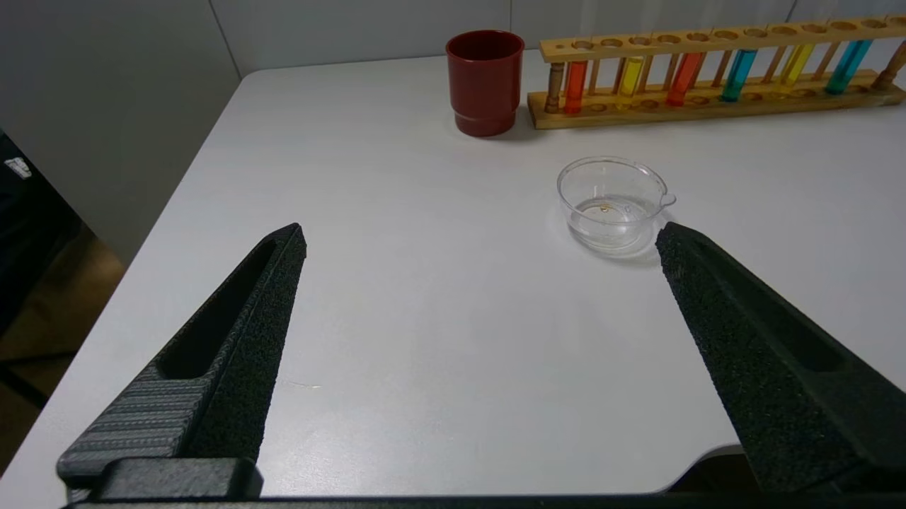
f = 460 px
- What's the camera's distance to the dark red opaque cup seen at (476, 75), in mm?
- ~460 millimetres.
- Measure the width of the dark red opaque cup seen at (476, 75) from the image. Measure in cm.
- ~7.3 centimetres.
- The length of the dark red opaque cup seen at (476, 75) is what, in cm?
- ~11.4 centimetres.
